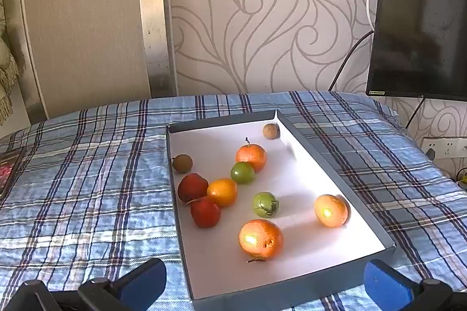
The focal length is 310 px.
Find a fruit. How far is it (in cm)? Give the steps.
Location: (261, 239)
Opposite edges: (242, 227), (279, 251)
Size in pixels = sqrt((279 - 242)^2 + (251 - 227)^2) = 44 px
Actual size ≈ 3.8 cm
Depth = focal length * actual size / size in pixels = 310 * 3.8 / 44 = 26.8 cm
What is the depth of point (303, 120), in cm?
52.0
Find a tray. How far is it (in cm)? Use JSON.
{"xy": [349, 196], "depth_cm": 30.1}
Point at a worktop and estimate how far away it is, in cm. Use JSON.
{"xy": [62, 196], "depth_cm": 35.5}
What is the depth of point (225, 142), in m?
0.45
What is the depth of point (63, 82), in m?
0.56
